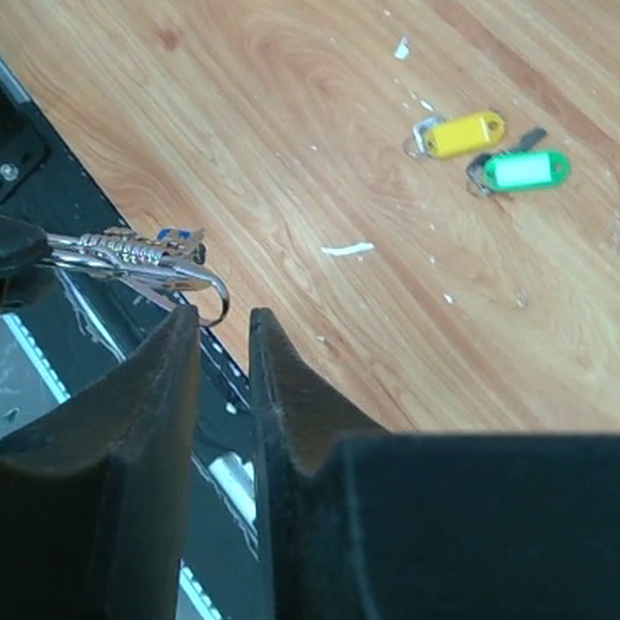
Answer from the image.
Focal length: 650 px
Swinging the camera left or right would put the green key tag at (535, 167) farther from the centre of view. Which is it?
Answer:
left
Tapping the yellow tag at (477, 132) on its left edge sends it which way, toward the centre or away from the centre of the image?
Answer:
away from the centre
